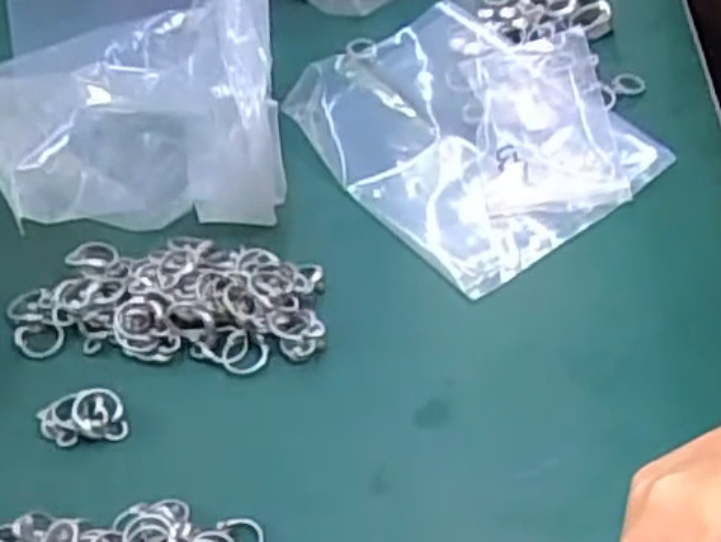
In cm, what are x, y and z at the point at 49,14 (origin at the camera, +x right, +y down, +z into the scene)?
(-23.8, -19.4, 76.4)

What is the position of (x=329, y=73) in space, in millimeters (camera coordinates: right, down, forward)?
(-17, -120, 587)

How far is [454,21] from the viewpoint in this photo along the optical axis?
2.016ft

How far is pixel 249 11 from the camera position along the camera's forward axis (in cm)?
53.2

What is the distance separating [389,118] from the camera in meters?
0.59

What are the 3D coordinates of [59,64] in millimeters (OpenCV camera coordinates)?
(-168, -114, 553)

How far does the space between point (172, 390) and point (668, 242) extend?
27.2cm

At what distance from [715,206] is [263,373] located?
10.27 inches

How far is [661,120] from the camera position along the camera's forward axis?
0.54 meters

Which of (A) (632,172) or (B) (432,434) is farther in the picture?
(A) (632,172)

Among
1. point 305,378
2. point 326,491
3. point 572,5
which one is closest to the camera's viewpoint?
point 326,491

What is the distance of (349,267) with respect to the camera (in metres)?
0.50

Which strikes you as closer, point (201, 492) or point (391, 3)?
point (201, 492)

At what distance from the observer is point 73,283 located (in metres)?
0.51

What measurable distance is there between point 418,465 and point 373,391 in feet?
0.17

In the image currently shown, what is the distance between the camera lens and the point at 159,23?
0.58m

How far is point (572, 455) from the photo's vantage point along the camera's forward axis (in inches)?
15.72

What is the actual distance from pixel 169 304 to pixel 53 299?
74 millimetres

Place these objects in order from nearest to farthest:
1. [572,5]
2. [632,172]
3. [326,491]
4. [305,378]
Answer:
[326,491] < [305,378] < [632,172] < [572,5]

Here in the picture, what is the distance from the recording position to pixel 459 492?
39.3 centimetres

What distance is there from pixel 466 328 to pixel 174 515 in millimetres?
172

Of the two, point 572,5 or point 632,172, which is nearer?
point 632,172

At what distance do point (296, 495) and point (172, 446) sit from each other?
0.07 meters
